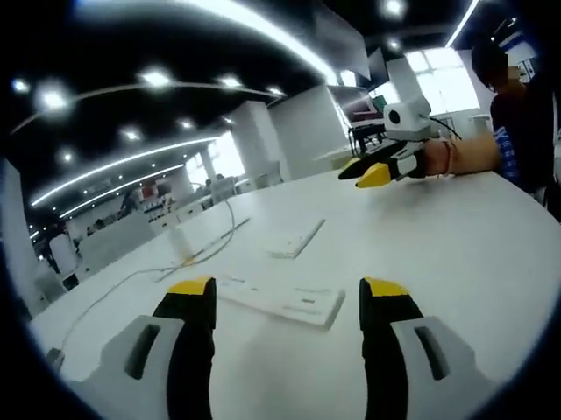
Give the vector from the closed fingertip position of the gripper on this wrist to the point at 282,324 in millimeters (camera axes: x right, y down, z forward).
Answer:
(-1, 45, 3)

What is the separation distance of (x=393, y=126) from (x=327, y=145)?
4048 millimetres

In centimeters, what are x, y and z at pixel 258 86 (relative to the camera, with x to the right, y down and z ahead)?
(-58.8, -245.1, 322.2)

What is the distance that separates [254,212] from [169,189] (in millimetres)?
5222

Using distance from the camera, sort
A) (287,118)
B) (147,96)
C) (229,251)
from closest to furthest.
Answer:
(229,251) → (147,96) → (287,118)

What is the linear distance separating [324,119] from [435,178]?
408.3cm

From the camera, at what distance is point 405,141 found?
0.811 ft

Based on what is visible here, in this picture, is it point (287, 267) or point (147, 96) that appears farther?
point (147, 96)

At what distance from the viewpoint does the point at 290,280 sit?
18.2 cm

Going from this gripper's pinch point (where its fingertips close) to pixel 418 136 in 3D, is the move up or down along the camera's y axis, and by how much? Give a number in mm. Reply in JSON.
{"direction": "up", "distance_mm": 157}

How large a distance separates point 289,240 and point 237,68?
331.6cm

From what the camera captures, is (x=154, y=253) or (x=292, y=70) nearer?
(x=154, y=253)

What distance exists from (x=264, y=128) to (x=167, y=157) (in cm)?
320.6

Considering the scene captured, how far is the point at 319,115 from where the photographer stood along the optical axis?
386.7cm

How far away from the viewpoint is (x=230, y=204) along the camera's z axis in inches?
37.36

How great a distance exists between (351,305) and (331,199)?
306 millimetres

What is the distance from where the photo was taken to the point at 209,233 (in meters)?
0.495

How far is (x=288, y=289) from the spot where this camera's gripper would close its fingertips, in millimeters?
55

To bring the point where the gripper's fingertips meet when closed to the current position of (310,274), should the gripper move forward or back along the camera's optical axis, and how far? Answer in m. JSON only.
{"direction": "forward", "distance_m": 0.057}

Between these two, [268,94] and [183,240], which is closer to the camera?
[183,240]

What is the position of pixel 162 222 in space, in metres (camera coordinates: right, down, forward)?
(-1.514, 0.210, 1.897)

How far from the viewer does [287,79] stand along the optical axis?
326.6cm

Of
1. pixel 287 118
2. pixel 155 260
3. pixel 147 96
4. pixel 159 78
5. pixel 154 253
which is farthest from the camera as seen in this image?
pixel 287 118

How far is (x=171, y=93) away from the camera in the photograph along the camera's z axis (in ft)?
7.713

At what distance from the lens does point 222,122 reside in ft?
14.244

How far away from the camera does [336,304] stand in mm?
129

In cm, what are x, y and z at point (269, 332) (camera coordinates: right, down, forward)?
(-1.4, 10.0, 12.2)
